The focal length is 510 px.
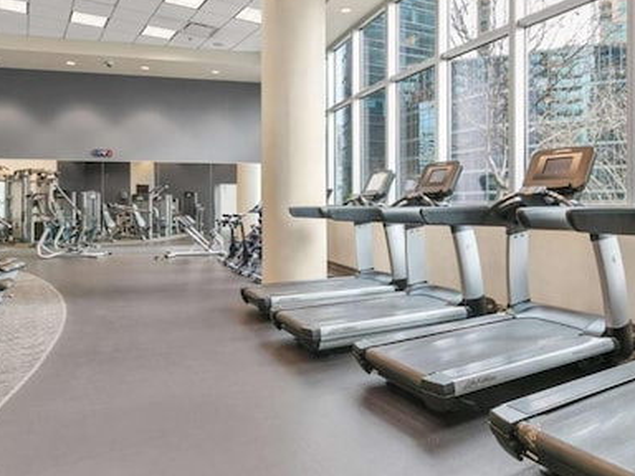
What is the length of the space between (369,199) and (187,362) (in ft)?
8.24

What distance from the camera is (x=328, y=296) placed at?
458cm

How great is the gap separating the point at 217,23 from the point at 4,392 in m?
7.31

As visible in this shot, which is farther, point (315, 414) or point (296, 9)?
point (296, 9)

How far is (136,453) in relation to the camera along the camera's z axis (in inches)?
86.0

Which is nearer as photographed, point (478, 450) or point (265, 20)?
point (478, 450)

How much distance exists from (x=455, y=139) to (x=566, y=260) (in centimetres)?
218

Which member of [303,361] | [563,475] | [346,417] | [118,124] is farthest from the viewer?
[118,124]

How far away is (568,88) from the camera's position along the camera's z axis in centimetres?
425

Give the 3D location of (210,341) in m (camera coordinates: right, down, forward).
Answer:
(-0.79, 0.76, 3.92)

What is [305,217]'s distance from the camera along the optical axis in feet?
17.5

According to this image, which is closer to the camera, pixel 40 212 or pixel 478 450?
pixel 478 450

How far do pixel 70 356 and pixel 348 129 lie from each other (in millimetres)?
5875

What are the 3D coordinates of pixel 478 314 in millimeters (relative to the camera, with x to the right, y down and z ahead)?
(1230, 577, 3892)

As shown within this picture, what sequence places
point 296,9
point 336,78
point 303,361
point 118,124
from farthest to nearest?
point 118,124
point 336,78
point 296,9
point 303,361

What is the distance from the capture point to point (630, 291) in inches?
139

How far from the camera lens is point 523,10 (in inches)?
178

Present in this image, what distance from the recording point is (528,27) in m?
4.52

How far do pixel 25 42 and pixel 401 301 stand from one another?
8.92 m

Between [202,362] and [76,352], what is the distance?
0.95m

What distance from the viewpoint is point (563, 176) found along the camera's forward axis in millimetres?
3214

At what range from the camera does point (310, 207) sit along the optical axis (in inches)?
199

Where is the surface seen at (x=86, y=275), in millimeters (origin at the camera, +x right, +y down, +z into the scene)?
(-3233, 505, 7358)
